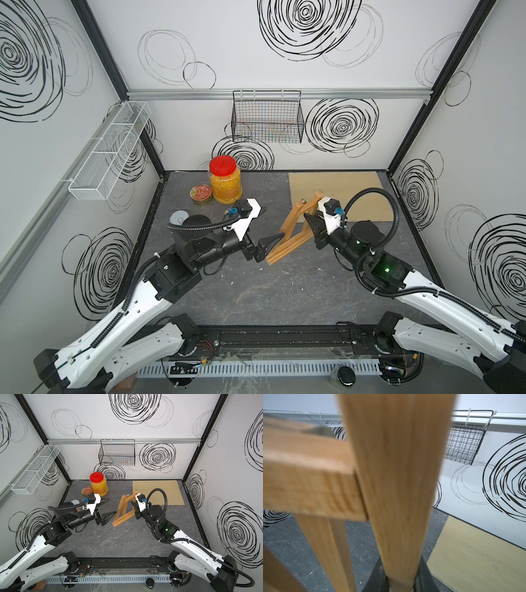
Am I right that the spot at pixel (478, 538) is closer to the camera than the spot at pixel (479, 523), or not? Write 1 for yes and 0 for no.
1
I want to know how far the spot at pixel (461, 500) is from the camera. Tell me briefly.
That's 54.6 cm.
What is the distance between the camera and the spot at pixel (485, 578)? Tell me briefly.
It's about 33.7 cm away.
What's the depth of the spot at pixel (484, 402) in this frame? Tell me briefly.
About 36.0 cm.
